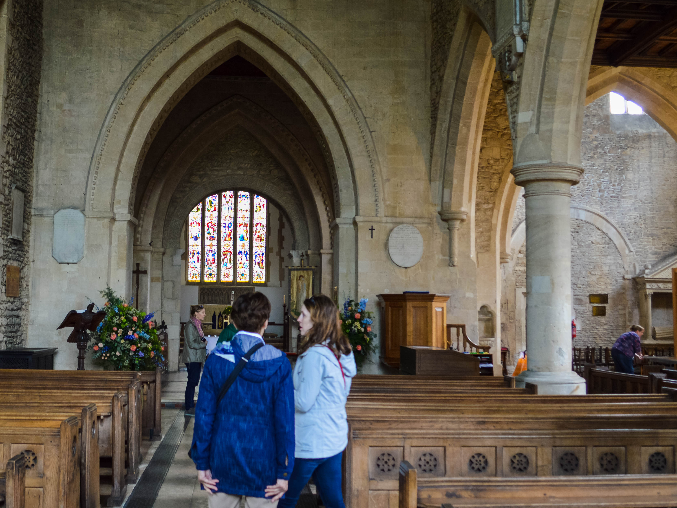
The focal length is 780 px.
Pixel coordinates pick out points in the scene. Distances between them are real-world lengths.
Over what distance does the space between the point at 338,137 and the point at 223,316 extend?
8.79m

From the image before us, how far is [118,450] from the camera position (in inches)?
194

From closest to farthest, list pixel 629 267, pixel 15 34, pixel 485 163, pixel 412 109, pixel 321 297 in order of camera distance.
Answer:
1. pixel 321 297
2. pixel 15 34
3. pixel 412 109
4. pixel 485 163
5. pixel 629 267

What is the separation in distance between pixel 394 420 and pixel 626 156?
660 inches

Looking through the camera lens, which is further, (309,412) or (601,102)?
(601,102)

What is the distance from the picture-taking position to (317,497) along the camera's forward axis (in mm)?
5117

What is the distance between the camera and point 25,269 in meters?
10.5

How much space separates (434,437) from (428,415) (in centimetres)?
57

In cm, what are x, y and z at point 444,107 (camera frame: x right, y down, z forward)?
(149, -208, 1121)

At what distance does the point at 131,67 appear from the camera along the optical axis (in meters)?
11.1

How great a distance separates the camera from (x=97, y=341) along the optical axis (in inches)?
405

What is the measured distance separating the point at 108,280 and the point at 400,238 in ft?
13.9

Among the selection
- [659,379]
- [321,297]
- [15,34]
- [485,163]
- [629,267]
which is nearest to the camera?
[321,297]

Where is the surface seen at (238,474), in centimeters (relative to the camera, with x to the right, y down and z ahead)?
(-37, 81, 288)

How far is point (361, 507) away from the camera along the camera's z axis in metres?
3.88

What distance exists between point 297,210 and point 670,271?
885 cm

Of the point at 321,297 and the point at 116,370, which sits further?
the point at 116,370

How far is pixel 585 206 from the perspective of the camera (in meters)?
19.2

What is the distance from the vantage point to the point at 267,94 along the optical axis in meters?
15.1

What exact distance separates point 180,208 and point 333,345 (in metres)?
13.8

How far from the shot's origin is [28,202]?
34.7 ft

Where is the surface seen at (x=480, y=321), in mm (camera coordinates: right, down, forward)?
(2368, 1129, 13473)

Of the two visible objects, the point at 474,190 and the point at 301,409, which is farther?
the point at 474,190
